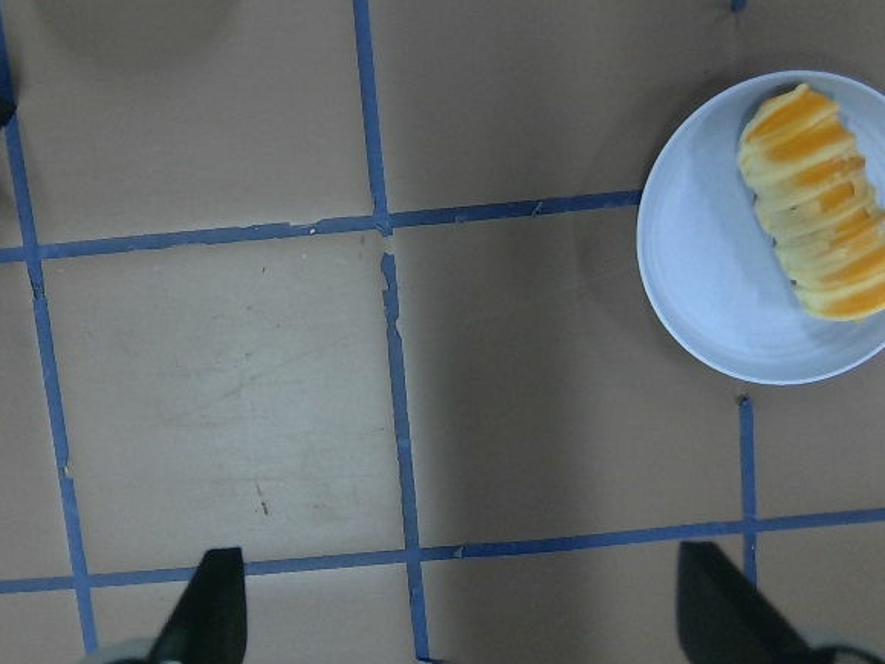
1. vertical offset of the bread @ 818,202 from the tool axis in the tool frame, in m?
Move 0.090 m up.
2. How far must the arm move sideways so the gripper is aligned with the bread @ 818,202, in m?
0.239 m to the right.
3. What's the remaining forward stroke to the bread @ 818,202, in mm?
282 mm in the pointing direction.
